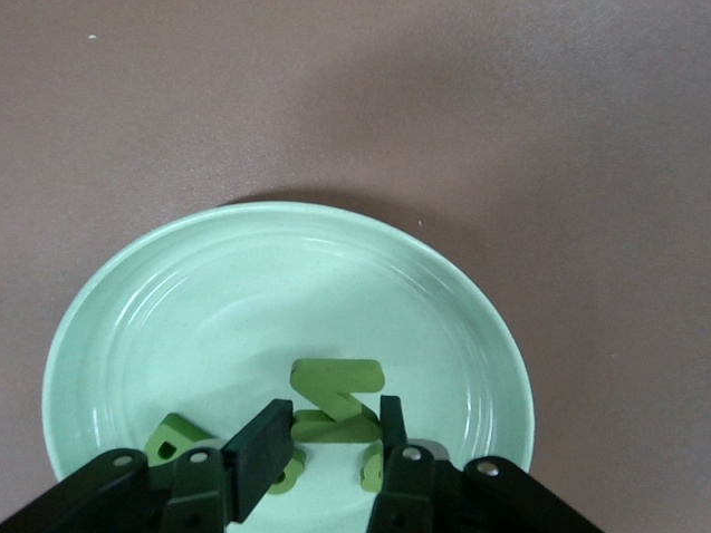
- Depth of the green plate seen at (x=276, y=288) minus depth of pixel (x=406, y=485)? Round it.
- 8 centimetres
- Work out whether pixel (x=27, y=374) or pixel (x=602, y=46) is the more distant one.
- Pixel (x=27, y=374)
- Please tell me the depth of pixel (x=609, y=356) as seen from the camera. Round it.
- 19 centimetres
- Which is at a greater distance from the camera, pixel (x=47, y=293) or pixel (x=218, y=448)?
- Pixel (x=47, y=293)
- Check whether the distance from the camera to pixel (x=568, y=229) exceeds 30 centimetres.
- No
